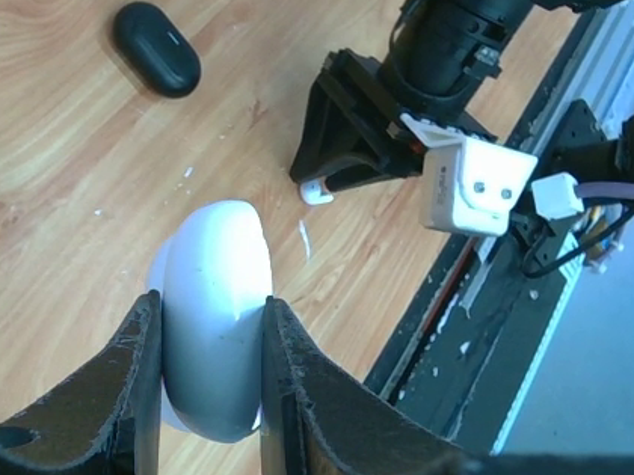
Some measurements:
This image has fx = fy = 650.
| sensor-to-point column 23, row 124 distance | 358 mm |
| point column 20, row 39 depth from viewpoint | 361 mm |
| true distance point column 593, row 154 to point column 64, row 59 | 499 mm |
